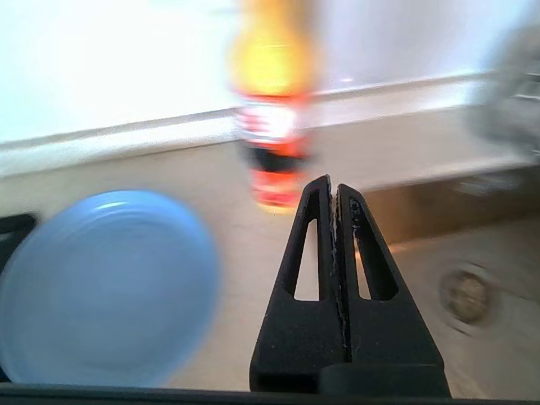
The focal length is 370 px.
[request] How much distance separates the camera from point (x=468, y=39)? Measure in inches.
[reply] ~15.4in.
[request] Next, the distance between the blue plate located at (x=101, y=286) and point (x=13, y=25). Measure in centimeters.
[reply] ~24.3cm.
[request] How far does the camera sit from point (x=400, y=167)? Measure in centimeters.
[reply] ~39.6cm.
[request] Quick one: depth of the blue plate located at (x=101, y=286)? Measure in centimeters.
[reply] ~37.0cm.
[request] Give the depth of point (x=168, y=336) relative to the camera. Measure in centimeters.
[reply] ~34.5cm.
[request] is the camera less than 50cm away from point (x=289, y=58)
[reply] Yes.
